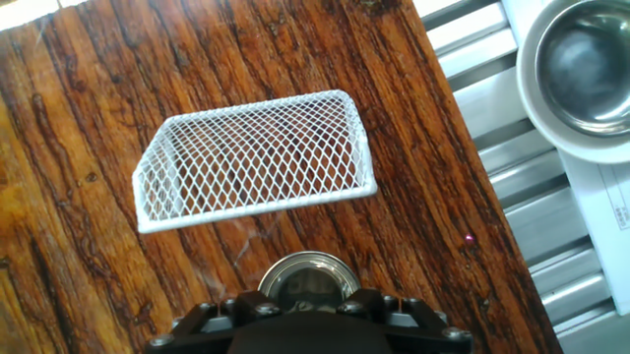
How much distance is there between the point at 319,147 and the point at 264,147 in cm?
3.5

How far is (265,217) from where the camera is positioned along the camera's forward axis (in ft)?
0.925

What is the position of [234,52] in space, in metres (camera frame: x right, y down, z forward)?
(-0.053, -0.076, 0.282)

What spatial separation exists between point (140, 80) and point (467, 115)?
0.209 metres

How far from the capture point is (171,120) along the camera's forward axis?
0.906ft

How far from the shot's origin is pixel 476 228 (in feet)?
0.924

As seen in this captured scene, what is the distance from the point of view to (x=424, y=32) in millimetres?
282

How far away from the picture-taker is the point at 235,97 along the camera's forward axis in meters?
0.282

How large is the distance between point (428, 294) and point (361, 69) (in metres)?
0.149

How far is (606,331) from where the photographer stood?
28.3 cm

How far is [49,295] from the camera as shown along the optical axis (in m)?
0.281

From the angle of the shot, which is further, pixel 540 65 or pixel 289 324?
pixel 540 65

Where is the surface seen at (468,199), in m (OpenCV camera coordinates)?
(0.095, 0.016, 0.282)

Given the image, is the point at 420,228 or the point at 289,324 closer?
the point at 289,324

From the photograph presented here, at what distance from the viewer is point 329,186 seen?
28.1 centimetres

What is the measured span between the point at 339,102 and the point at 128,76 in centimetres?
13.4

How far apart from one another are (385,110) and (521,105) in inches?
3.41

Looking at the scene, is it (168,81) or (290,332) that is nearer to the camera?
(290,332)

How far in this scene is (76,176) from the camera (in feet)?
0.925

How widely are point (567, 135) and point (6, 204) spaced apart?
0.347 meters

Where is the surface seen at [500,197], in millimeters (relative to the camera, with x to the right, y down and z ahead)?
(116, 15, 284)
